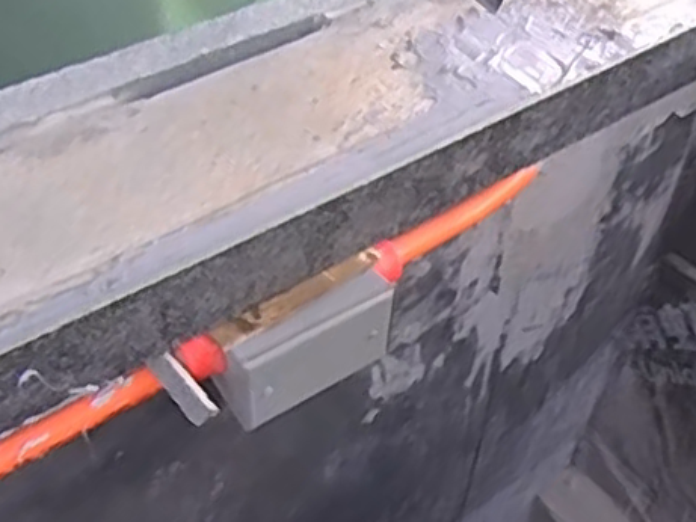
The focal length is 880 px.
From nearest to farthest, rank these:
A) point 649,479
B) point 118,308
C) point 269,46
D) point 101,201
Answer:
point 118,308, point 101,201, point 269,46, point 649,479

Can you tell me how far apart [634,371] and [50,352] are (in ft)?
2.878

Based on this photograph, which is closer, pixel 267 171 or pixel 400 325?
pixel 267 171

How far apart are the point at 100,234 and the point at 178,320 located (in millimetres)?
74

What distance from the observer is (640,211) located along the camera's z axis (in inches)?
36.12

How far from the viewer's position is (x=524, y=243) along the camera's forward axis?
788mm

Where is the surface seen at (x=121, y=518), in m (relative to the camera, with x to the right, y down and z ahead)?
(-0.174, 0.198, 0.678)

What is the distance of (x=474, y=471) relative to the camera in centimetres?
111.1

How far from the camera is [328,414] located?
2.560 feet

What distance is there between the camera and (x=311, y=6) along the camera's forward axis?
706 millimetres

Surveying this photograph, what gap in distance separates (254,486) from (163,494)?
0.099 meters

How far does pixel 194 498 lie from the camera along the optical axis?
2.375 ft

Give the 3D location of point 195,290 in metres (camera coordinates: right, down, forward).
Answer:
(-0.088, 0.017, 0.512)

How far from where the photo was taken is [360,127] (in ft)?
2.014

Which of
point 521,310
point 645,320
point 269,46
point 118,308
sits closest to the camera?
point 118,308

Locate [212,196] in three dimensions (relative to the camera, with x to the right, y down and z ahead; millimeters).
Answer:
(-86, -41, 562)

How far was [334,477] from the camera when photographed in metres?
0.855

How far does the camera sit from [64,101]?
24.30 inches

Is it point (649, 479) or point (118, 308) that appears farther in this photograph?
point (649, 479)

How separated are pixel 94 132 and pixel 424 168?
226 millimetres

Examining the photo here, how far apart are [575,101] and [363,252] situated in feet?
0.639

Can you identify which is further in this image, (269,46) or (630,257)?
(630,257)

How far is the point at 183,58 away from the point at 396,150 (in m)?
0.184
